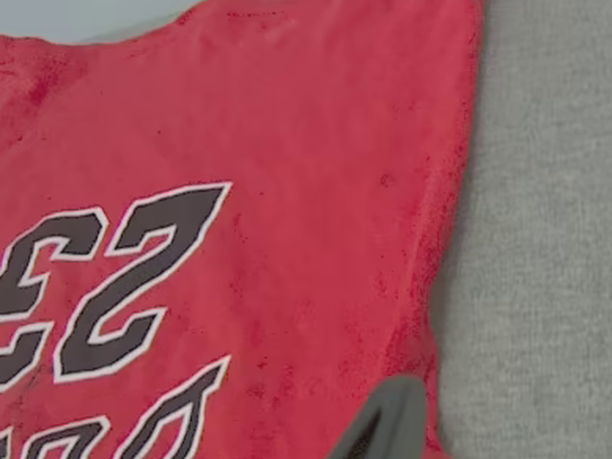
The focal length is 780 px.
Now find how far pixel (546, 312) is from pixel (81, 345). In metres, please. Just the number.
0.160

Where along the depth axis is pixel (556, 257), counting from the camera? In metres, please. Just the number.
0.216

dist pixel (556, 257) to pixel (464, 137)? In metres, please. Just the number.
0.068

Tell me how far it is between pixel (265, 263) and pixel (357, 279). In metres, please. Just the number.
0.038

